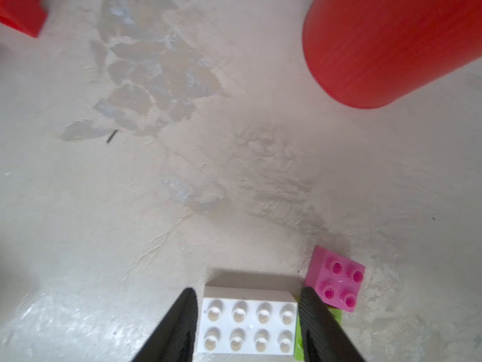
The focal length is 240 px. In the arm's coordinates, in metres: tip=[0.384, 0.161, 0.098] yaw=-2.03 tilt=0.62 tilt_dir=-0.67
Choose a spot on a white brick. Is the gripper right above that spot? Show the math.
White brick: at (246, 326)
Where the gripper would land: (232, 258)
Error right in the image ≈ 0.009 m
Error up in the image ≈ -0.036 m
Image right, in the arm's axes = (cos(yaw), sin(yaw)) = (cos(-2.03), sin(-2.03)) = (-0.443, -0.896)
Image up, in the arm's axes = (-sin(yaw), cos(yaw)) = (0.896, -0.443)
Move = error right · image right + error up · image up = 0.009 · (-0.443, -0.896) + (-0.036) · (0.896, -0.443) = (-0.036, 0.008) m
New position = tip + move = (0.384, 0.161) + (-0.036, 0.008) = (0.348, 0.169) m
Length of the move = √((-0.036)² + 0.008²) = 0.037 m
Lined up (within 0.02 m)? 0.037 ≥ 0.02, so no
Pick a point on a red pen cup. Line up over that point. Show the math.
Red pen cup: at (425, 26)
Where the gripper would land: (232, 258)
Error right in the image ≈ 0.085 m
Error up in the image ≈ 0.118 m
Image right, in the arm's axes = (cos(yaw), sin(yaw)) = (cos(-2.03), sin(-2.03)) = (-0.443, -0.896)
Image up, in the arm's axes = (-sin(yaw), cos(yaw)) = (0.896, -0.443)
Move = error right · image right + error up · image up = 0.085 · (-0.443, -0.896) + 0.118 · (0.896, -0.443) = (0.068, -0.128) m
New position = tip + move = (0.384, 0.161) + (0.068, -0.128) = (0.452, 0.033) m
Length of the move = √(0.068² + (-0.128)²) = 0.145 m
Lined up already (within 0.02 m)? 0.145 ≥ 0.02, so no
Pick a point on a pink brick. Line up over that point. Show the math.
Pink brick: at (338, 284)
Where the gripper would land: (232, 258)
Error right in the image ≈ 0.072 m
Error up in the image ≈ -0.013 m
Image right, in the arm's axes = (cos(yaw), sin(yaw)) = (cos(-2.03), sin(-2.03)) = (-0.443, -0.896)
Image up, in the arm's axes = (-sin(yaw), cos(yaw)) = (0.896, -0.443)
Move = error right · image right + error up · image up = 0.072 · (-0.443, -0.896) + (-0.013) · (0.896, -0.443) = (-0.044, -0.059) m
New position = tip + move = (0.384, 0.161) + (-0.044, -0.059) = (0.340, 0.102) m
Length of the move = √((-0.044)² + (-0.059)²) = 0.074 m
Lined up already (within 0.02 m)? 0.074 ≥ 0.02, so no
